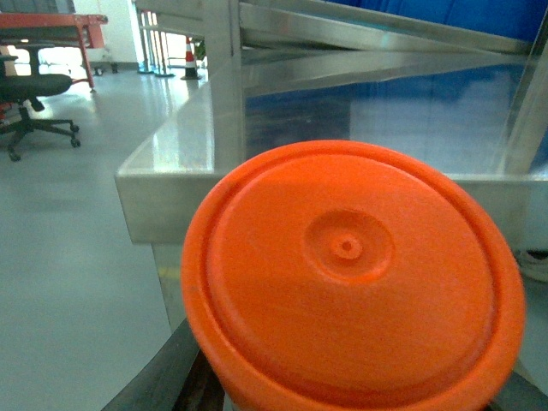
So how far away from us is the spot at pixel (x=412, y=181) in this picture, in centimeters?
6.4cm
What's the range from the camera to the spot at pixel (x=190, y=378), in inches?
2.6in
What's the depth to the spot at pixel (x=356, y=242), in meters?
0.063m
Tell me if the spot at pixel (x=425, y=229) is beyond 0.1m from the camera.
no
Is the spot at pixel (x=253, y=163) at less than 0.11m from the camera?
yes
